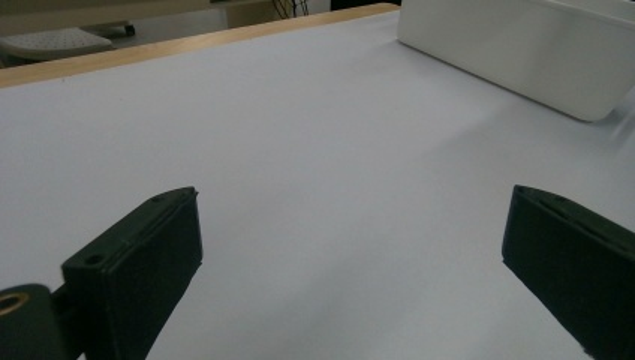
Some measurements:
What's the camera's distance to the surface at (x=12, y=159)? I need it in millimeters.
around 226 mm
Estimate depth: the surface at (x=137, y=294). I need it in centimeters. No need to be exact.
around 6 cm
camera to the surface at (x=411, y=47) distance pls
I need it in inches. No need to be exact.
around 17 in
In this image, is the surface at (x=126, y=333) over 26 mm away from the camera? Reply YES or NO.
YES
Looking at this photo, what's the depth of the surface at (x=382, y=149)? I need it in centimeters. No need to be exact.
around 27 cm
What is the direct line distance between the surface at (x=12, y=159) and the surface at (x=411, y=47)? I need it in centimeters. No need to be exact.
around 44 cm
